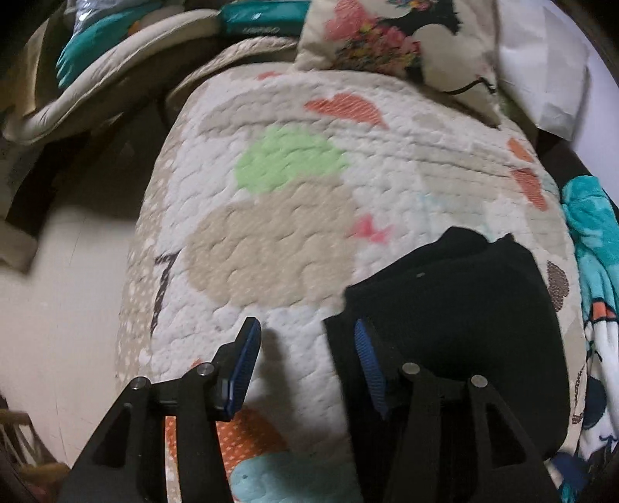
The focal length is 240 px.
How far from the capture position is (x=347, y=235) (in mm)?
167

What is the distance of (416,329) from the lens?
12.7 cm

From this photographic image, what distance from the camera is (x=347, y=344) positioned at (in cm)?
13.1

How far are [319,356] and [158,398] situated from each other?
0.092 meters

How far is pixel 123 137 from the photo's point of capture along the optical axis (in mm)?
632

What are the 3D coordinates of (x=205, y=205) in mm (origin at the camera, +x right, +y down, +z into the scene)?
(-79, -42, 167)

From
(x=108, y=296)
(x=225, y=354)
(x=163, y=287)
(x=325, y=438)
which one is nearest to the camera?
(x=225, y=354)

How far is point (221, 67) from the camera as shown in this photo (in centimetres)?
26.1

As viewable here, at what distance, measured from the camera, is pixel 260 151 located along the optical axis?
0.630ft

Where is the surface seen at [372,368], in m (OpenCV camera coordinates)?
(0.026, 0.043, 0.086)

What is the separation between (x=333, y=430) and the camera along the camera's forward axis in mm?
116

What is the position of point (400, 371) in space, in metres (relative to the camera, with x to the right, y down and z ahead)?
(0.033, 0.039, 0.074)

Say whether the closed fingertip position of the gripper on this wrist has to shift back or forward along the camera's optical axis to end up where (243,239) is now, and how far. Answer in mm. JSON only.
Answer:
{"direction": "forward", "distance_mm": 26}

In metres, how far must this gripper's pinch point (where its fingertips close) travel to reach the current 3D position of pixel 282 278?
0.033

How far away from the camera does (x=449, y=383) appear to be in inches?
2.71

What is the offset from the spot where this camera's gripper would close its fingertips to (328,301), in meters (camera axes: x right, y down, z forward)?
(0.013, -0.009, 0.015)

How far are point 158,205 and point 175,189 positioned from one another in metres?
0.022

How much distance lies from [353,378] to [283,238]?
10.0 centimetres

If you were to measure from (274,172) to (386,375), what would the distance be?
0.165 meters

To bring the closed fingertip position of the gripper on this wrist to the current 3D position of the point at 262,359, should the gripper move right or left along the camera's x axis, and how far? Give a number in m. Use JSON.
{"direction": "left", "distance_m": 0.027}

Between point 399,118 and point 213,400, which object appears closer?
point 213,400

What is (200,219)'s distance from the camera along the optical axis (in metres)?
0.163

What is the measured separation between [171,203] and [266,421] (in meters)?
0.179

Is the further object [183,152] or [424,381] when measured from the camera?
[183,152]

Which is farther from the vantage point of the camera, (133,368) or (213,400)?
(133,368)

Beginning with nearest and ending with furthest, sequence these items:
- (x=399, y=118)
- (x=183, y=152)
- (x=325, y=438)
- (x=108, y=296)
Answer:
(x=325, y=438) → (x=183, y=152) → (x=399, y=118) → (x=108, y=296)

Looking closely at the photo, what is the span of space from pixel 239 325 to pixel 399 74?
389 millimetres
